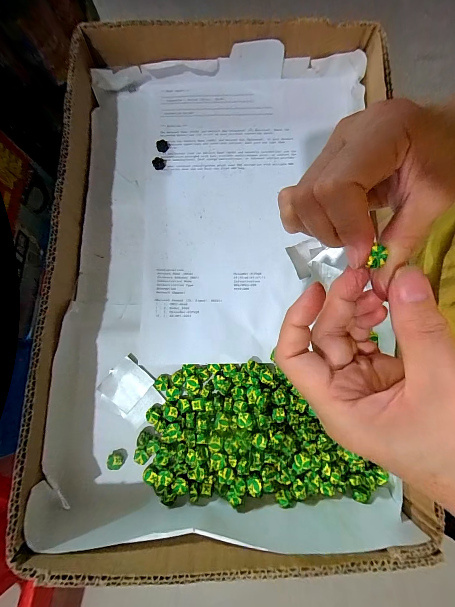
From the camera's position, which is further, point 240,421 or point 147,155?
point 147,155

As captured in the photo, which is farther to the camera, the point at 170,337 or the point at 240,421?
the point at 170,337

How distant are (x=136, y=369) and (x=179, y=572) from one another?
0.447 ft

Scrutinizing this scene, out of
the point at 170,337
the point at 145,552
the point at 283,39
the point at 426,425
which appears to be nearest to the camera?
the point at 426,425

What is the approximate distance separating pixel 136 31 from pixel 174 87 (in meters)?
0.056

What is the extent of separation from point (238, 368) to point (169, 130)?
255 mm

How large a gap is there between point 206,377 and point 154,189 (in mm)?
190

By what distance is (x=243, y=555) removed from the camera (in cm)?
19.0

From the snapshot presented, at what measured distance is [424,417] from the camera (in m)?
0.123

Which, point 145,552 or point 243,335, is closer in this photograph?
point 145,552

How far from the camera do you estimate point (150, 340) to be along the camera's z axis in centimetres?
25.0

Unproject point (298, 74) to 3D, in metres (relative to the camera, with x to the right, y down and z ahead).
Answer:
(0.075, -0.244, 0.305)

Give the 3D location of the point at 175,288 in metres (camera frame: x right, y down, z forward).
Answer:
(-0.049, -0.014, 0.268)

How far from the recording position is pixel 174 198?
28.4cm

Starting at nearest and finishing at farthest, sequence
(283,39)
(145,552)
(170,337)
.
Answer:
1. (145,552)
2. (170,337)
3. (283,39)

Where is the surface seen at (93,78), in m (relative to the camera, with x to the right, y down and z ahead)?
(-0.136, -0.225, 0.276)

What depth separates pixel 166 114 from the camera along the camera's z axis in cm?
30.2

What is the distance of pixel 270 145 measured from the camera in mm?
298

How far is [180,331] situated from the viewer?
10.05 inches

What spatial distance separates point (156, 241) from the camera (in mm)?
278

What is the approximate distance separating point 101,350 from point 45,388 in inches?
2.22

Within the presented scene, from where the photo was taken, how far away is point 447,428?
0.390 feet

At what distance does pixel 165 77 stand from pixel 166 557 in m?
0.422
